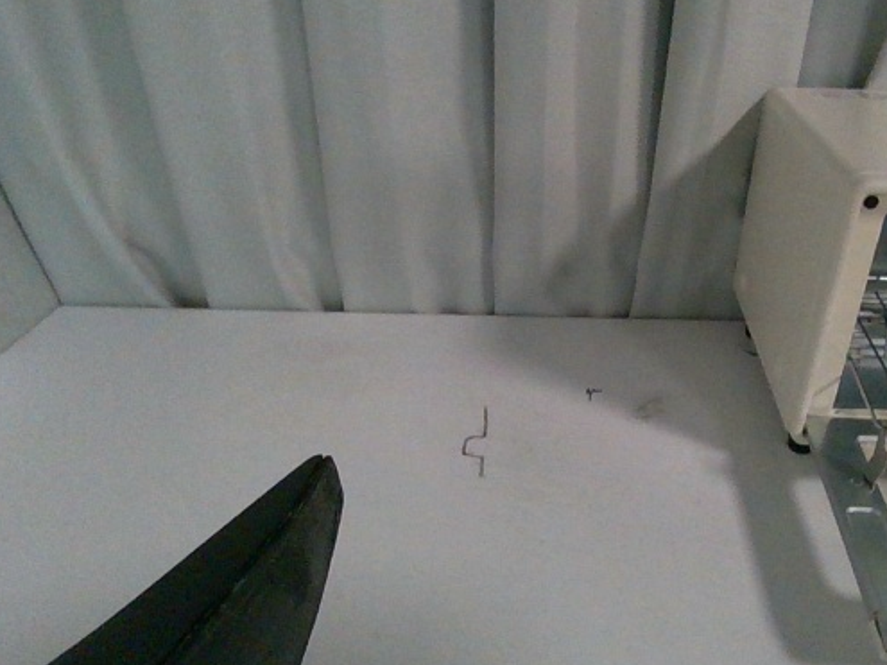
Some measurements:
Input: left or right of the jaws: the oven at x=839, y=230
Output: Right, that's it.
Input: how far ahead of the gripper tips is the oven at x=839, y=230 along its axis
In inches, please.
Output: I'd say 11.0 inches.
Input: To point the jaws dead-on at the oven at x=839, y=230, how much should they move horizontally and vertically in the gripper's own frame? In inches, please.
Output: It's 5.8 inches to the right and 3.4 inches down.
